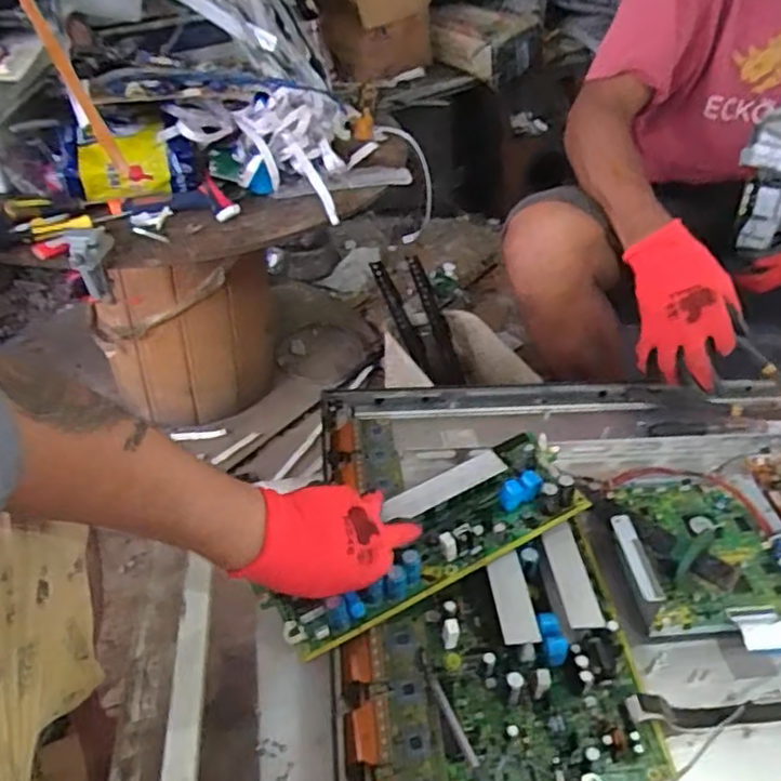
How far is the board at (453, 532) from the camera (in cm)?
62.8
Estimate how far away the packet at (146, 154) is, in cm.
84.6
